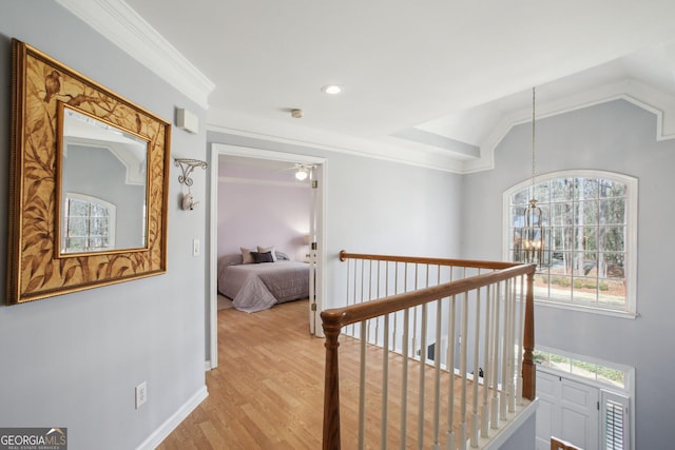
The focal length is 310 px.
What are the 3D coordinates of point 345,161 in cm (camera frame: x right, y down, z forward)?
(9, -76, 366)

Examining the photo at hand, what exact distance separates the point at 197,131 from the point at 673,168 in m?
4.77

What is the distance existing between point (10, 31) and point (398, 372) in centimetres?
286

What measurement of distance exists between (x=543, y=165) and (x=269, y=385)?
446cm

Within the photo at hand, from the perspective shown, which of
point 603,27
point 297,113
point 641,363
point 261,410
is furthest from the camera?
point 641,363

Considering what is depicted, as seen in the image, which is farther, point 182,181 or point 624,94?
point 624,94

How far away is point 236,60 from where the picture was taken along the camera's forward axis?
6.49 feet

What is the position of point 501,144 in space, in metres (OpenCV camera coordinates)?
(2.56, -1.25, 4.77)

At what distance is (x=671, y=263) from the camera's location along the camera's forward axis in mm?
3314

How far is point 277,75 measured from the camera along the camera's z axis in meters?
2.18

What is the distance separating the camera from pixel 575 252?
4180mm

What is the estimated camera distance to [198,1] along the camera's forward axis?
1442mm

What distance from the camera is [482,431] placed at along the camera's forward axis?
5.33 feet

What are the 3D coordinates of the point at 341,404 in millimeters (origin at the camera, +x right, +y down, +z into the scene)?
(25, 1225, 2094)

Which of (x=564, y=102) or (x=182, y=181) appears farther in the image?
(x=564, y=102)

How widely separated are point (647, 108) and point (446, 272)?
307 cm

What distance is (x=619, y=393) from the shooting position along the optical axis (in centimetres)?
366

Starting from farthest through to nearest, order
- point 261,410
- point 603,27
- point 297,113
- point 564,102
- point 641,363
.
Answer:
point 564,102, point 641,363, point 297,113, point 261,410, point 603,27

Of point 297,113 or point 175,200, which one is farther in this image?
point 297,113

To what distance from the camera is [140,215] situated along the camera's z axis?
5.32 feet

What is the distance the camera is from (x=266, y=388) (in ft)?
7.63

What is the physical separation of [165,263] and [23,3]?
1.24 meters

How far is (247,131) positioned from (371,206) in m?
1.75
